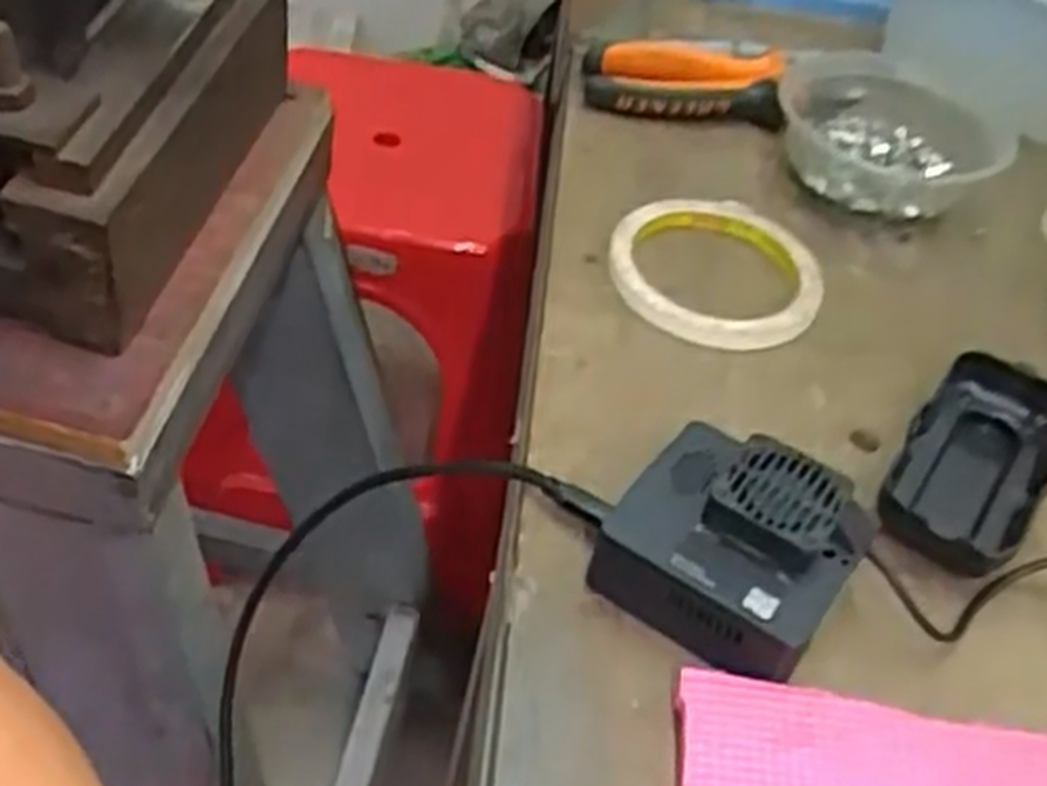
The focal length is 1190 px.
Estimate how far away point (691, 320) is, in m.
0.550
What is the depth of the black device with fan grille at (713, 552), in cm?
41.8
